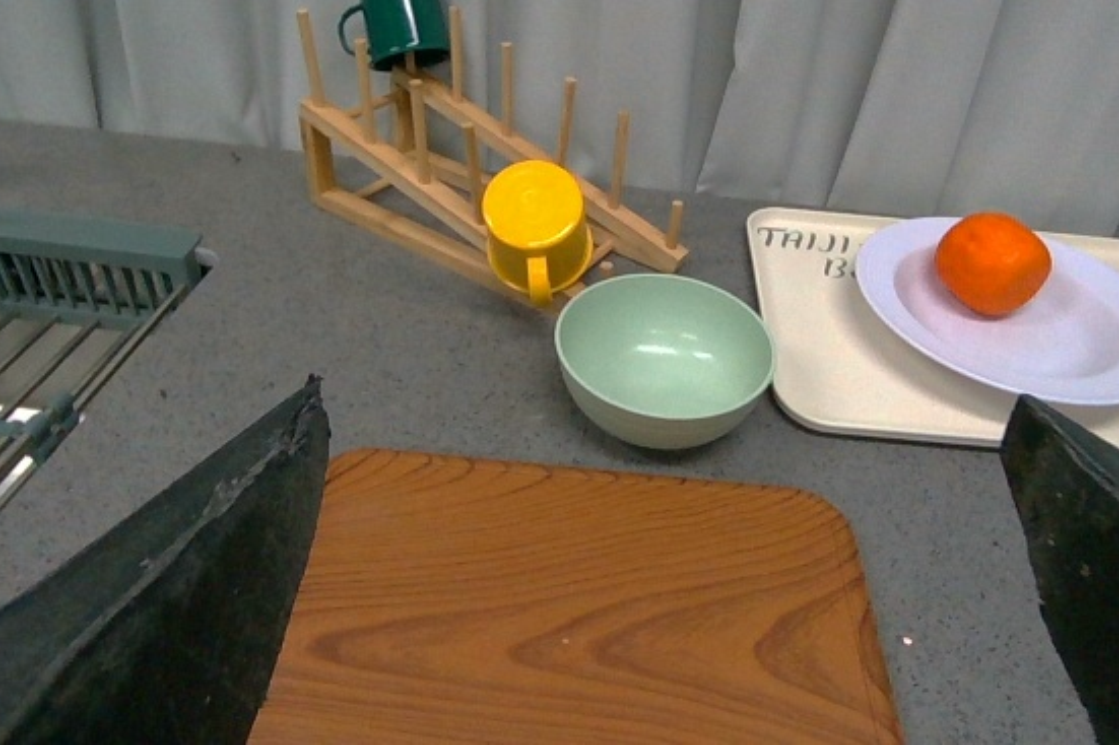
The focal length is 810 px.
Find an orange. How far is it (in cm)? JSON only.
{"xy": [994, 262], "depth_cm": 59.2}
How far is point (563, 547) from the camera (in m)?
0.423
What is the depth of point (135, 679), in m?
0.064
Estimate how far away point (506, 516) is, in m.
0.438
